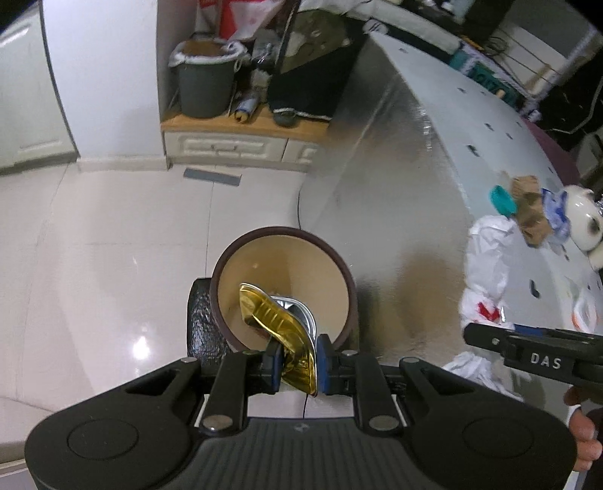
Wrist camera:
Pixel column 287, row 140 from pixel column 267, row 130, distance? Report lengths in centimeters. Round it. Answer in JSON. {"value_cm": 10}
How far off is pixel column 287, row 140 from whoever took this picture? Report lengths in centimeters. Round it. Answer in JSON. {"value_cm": 102}
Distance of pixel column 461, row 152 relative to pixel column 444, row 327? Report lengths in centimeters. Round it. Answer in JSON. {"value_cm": 27}
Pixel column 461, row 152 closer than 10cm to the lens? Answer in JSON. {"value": false}
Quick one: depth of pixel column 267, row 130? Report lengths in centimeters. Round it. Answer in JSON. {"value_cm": 96}
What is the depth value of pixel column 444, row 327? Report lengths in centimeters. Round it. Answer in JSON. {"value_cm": 34}
